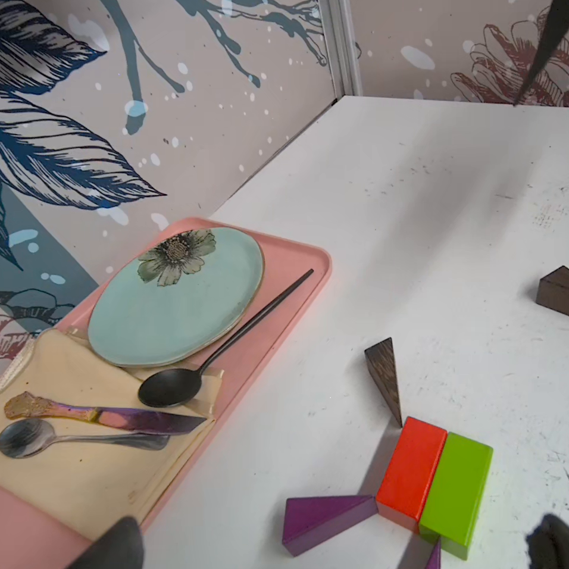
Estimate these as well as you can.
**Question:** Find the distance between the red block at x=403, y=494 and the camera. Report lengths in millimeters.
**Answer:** 254 millimeters.

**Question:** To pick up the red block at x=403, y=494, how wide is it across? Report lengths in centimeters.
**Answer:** 3 centimeters.

